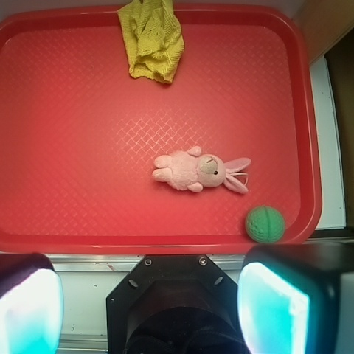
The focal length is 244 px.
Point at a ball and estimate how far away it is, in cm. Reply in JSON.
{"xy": [264, 223], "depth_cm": 25.7}
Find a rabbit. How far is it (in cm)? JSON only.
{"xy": [197, 171], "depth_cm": 26.0}
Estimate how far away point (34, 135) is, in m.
0.298
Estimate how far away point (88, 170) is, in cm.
29.1
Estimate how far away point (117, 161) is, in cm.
29.1
